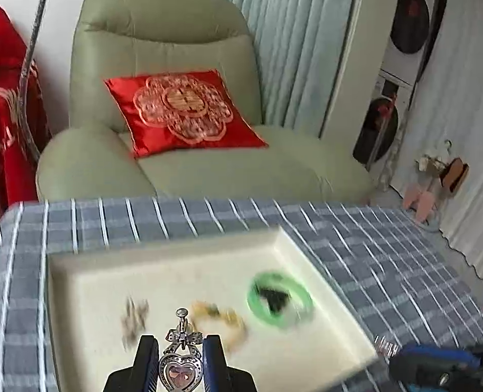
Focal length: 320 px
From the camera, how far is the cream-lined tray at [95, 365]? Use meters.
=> 0.214m, roughly.
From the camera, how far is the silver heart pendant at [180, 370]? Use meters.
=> 0.113m, roughly.
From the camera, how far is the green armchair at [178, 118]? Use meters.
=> 0.892m, roughly.
